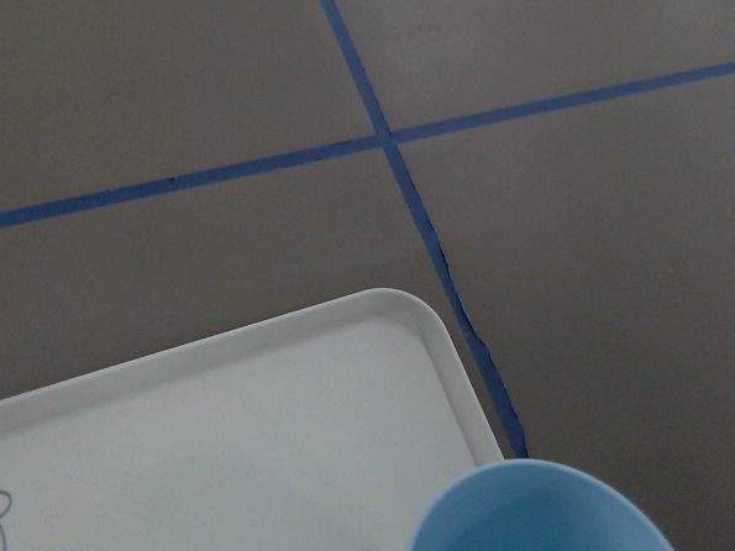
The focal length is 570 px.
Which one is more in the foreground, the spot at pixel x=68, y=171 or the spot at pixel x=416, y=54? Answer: the spot at pixel x=68, y=171
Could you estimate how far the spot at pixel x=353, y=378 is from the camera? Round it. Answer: ~30 centimetres
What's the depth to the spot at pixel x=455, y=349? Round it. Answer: ~31 centimetres
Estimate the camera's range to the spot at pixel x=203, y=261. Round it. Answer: ~32 centimetres
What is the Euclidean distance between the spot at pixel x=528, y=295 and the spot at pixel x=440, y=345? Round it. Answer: ~6 centimetres
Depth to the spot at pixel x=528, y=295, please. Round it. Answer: ~33 centimetres
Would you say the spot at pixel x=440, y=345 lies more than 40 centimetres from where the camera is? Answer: no
